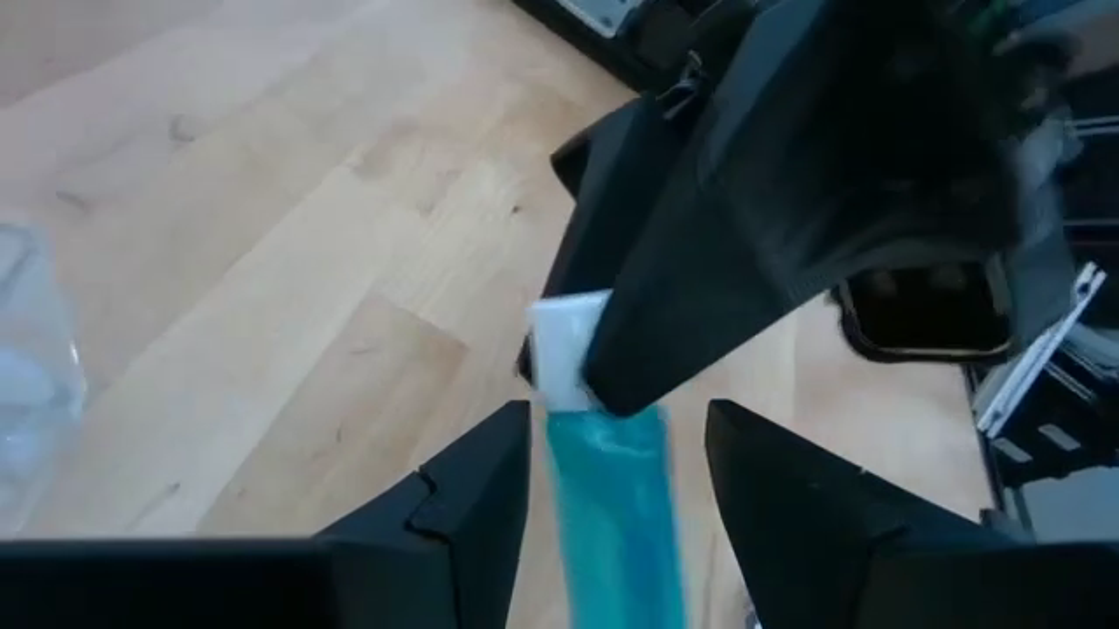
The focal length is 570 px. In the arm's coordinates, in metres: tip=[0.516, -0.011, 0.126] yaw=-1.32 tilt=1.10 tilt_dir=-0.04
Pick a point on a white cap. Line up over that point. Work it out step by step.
White cap: pixel (565, 315)
Where the gripper would land: (616, 418)
Error right in the picture ~ -0.020 m
Error up in the picture ~ 0.007 m
Picture right, in the arm's axes = (cos(yaw), sin(yaw)) = (cos(-1.32), sin(-1.32)) = (0.248, -0.969)
Picture up, in the arm's axes = (-sin(yaw), cos(yaw)) = (0.969, 0.248)
Move = error right * picture right + error up * picture up = -0.020 * (0.248, -0.969) + 0.007 * (0.969, 0.248) = (0.002, 0.021) m
New position = tip + move = (0.516, -0.011) + (0.002, 0.021) = (0.518, 0.010) m
Length of the move = sqrt(0.002**2 + 0.021**2) = 0.021 m
Lined up already (within 0.02 m)? 0.021 >= 0.02, so no
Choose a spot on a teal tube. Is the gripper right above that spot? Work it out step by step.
Teal tube: pixel (612, 462)
Where the gripper would land: (616, 418)
Error right in the picture ~ -0.007 m
Error up in the picture ~ -0.015 m
Picture right, in the arm's axes = (cos(yaw), sin(yaw)) = (cos(-1.32), sin(-1.32)) = (0.248, -0.969)
Picture up, in the arm's axes = (-sin(yaw), cos(yaw)) = (0.969, 0.248)
Move = error right * picture right + error up * picture up = -0.007 * (0.248, -0.969) + (-0.015) * (0.969, 0.248) = (-0.016, 0.003) m
New position = tip + move = (0.516, -0.011) + (-0.016, 0.003) = (0.500, -0.008) m
Length of the move = sqrt((-0.016)**2 + 0.003**2) = 0.016 m
Lined up (within 0.02 m)? 0.016 < 0.02, so yes
